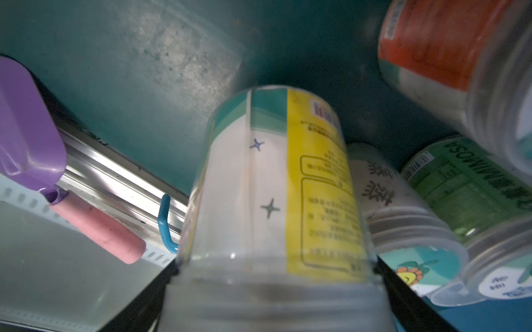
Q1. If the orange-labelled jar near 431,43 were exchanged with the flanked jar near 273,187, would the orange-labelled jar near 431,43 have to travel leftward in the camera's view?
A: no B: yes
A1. B

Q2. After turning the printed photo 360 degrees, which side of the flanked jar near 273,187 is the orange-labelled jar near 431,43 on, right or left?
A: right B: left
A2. A

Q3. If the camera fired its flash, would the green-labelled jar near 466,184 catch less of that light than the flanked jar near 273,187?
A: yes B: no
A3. A

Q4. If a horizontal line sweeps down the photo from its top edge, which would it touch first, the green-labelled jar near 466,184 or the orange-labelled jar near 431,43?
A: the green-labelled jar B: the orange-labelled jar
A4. B

